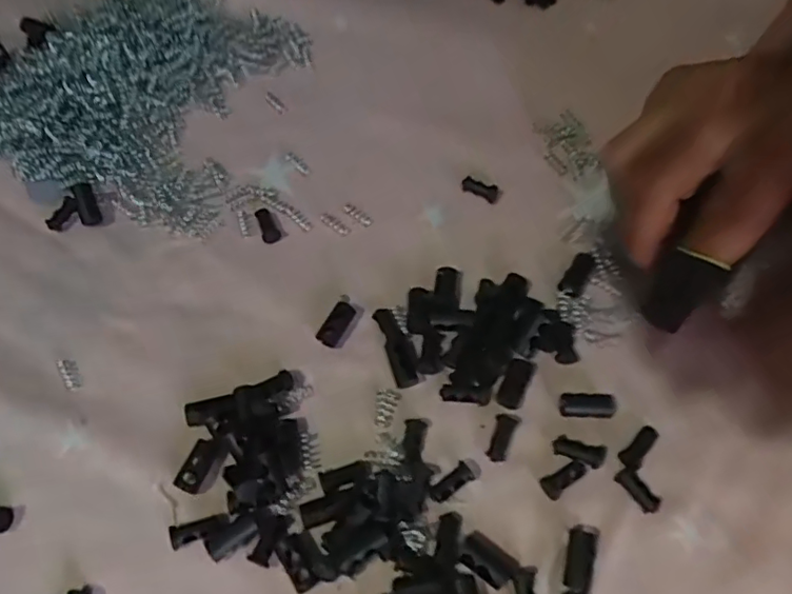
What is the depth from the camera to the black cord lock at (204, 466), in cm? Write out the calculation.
Opposite edges: (219, 437), (187, 492)
Physical size across the line of sight ≈ 2.3 cm
Size in the image = √((219 − 187)² + (492 − 437)²) = 64 px
Focal length ≈ 600 px
Depth = focal length × physical size ÷ size in the image = 600 × 2.3 ÷ 64 = 21.6 cm
